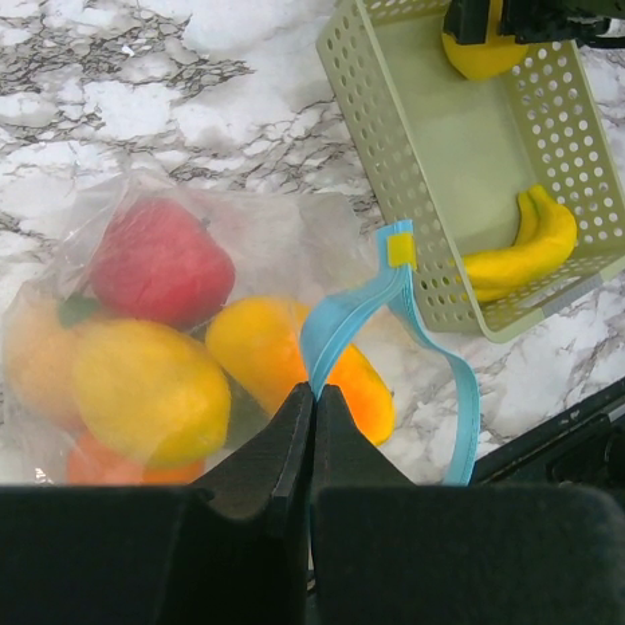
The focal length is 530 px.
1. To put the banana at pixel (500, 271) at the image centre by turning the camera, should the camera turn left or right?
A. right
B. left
A.
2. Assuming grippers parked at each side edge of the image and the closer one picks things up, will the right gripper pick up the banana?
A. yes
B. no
A.
